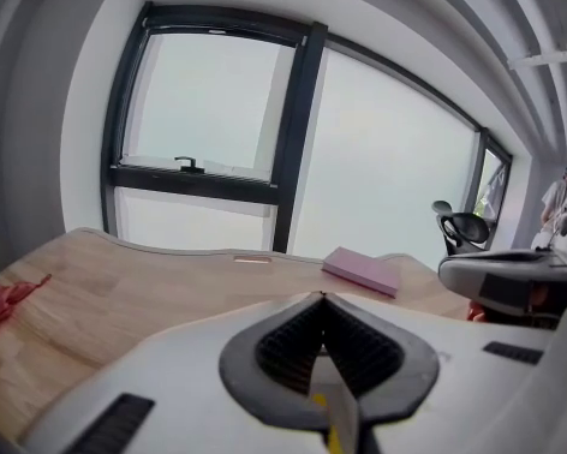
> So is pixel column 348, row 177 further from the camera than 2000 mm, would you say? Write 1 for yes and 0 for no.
0
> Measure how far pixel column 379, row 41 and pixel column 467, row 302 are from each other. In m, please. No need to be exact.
1.22 m
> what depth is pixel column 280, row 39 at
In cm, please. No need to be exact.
60 cm
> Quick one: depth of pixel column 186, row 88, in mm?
698 mm
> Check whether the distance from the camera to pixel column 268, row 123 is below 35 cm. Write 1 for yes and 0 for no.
0
